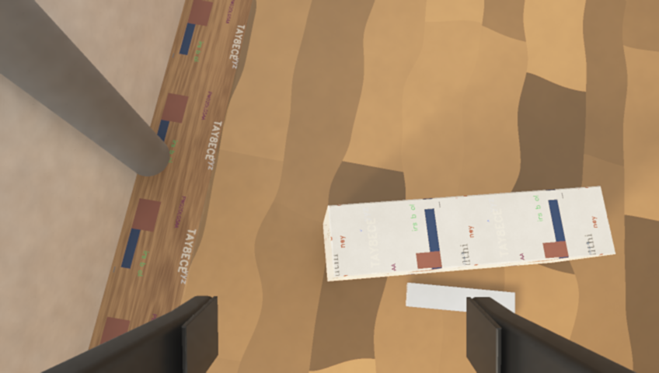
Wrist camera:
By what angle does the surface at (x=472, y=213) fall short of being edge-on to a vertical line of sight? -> 90 degrees
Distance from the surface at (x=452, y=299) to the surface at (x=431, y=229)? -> 9.9cm
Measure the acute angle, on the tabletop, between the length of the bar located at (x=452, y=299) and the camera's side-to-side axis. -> 5 degrees
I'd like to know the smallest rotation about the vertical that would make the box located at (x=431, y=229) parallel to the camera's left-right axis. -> 5 degrees
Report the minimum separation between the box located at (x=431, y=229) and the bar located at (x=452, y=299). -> 0.7cm
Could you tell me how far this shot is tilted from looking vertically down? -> 14 degrees
